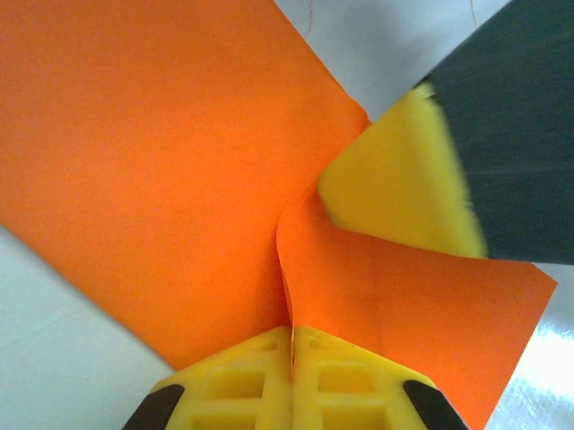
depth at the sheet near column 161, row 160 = 8.8 cm
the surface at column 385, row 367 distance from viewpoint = 6.9 cm
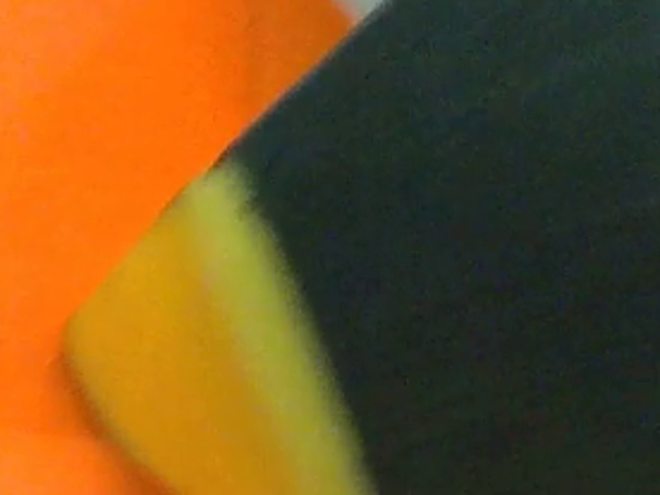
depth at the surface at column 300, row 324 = 6.4 cm
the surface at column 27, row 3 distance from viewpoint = 9.7 cm
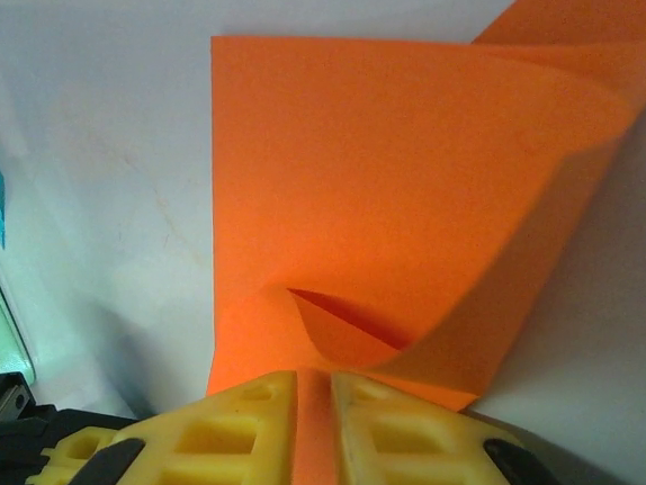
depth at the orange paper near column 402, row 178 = 6.8 cm
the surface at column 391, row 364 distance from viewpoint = 8.0 cm
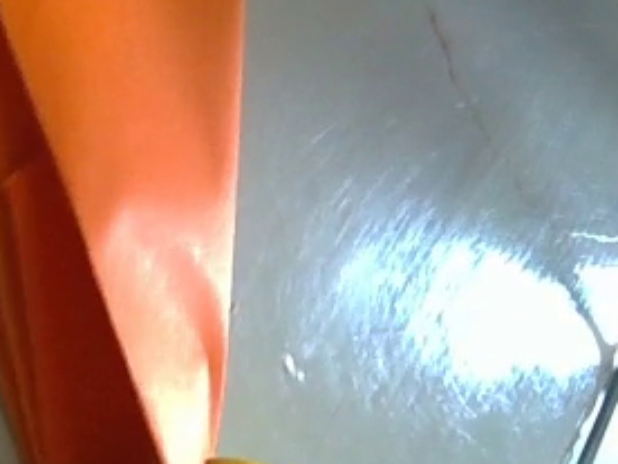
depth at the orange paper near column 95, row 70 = 7.8 cm
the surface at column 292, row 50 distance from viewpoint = 11.2 cm
